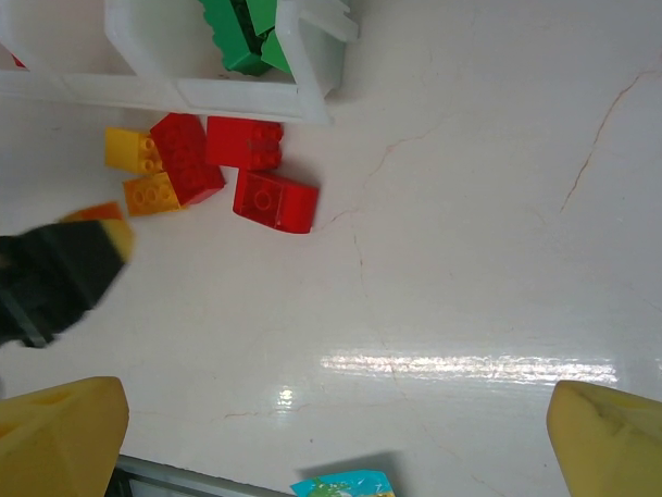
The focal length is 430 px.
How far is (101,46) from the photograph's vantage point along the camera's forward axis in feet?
1.117

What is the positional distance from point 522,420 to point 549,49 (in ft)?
0.684

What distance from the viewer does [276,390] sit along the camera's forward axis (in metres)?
0.342

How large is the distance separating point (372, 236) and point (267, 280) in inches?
3.68

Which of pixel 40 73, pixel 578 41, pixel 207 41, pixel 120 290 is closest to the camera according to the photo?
pixel 578 41

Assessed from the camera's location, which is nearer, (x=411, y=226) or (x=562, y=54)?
(x=562, y=54)

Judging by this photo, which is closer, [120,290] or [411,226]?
[411,226]

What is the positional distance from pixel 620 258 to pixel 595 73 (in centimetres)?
9.3

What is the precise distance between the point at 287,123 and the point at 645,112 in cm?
20.3

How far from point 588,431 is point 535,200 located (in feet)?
0.567

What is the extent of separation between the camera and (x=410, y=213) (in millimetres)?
264

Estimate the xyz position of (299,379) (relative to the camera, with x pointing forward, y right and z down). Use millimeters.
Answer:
(329, -24, 100)

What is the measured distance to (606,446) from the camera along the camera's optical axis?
7.6cm

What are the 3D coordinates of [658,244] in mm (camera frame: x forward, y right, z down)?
(209, 162, -2)

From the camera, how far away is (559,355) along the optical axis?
23.9 cm

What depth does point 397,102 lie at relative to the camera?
0.255 meters

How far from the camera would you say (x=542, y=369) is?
24.4 cm

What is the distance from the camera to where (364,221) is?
27.9 cm

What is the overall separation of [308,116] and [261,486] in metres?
0.315

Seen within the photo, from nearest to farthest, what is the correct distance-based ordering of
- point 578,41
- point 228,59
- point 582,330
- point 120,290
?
point 578,41 → point 582,330 → point 228,59 → point 120,290

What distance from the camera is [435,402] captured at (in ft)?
0.918

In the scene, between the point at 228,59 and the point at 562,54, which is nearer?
the point at 562,54

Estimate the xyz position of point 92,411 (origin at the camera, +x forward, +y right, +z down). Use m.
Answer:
(0.083, -0.047, 0.032)
